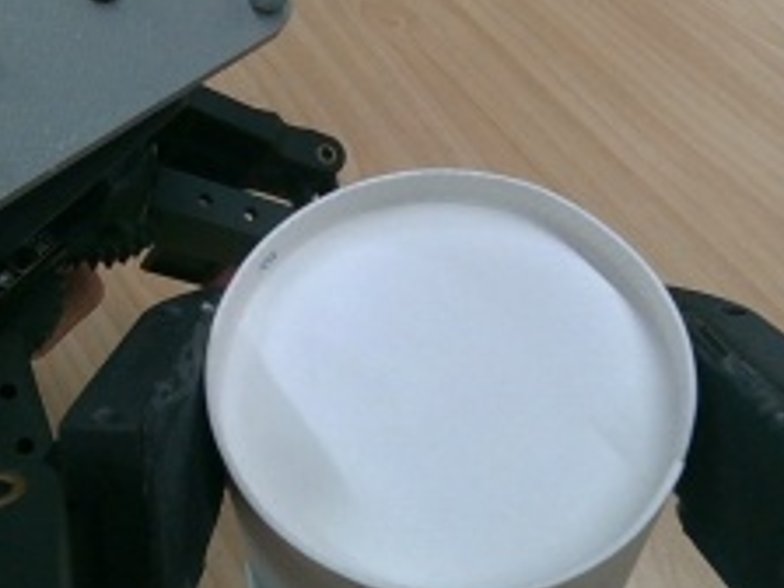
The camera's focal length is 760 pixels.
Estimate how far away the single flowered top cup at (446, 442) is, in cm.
7.5
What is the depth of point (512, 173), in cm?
34.6
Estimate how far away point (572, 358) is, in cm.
8.2
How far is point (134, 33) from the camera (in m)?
0.109
